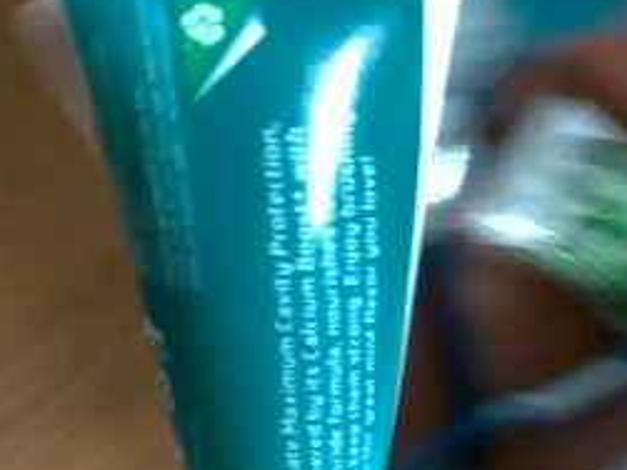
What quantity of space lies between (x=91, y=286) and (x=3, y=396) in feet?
0.164

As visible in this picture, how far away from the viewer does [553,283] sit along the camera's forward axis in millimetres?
311

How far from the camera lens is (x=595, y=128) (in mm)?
291

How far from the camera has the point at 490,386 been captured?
0.303 m

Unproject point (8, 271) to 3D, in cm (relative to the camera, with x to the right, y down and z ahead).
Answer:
(-10.9, 1.3, 28.9)

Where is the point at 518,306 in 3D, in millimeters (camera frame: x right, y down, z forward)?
(78, 27, 309)

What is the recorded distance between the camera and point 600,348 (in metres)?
0.308

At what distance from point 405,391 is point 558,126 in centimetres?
10.8

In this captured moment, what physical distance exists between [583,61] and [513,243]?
0.282 feet

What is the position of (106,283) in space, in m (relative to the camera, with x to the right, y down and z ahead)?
(-0.075, 0.018, 0.293)

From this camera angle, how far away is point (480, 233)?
0.957 ft

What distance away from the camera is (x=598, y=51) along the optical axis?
325 mm

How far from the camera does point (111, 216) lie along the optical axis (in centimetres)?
29.6

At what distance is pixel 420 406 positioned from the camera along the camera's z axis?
299mm

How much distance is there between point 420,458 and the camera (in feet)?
0.964

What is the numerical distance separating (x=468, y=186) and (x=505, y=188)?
15 mm

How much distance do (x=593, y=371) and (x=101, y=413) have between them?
0.182m

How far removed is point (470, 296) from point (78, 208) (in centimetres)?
14.8
